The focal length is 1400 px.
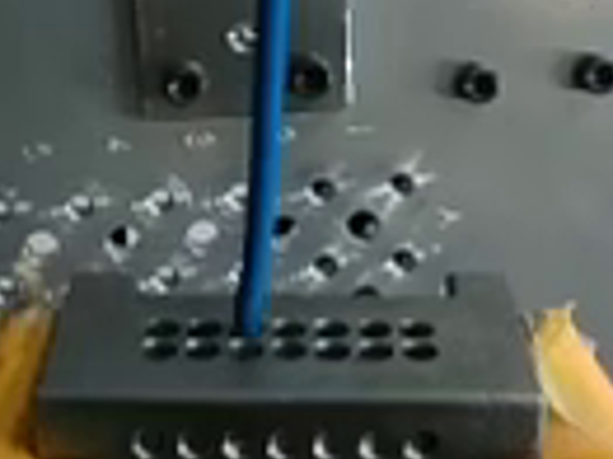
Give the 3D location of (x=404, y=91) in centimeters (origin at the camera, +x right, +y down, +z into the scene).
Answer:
(2.4, -3.4, 34.5)

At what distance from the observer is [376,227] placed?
35.4 centimetres

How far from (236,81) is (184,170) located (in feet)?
0.085

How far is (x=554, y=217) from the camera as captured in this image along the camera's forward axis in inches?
14.12

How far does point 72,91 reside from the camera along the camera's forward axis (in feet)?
1.098

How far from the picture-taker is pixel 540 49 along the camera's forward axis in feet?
1.137

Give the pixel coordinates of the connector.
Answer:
(278, 372)

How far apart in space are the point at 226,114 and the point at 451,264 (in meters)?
0.070

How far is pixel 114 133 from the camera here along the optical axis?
1.111 ft

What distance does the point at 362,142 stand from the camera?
13.66 inches

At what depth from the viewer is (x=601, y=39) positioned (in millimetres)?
348

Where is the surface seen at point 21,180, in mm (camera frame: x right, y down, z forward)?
(-69, -12, 339)

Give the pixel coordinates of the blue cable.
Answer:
[283,30]

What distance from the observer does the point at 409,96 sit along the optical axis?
345mm

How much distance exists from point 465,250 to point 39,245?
107mm

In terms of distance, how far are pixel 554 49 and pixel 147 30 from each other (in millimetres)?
100
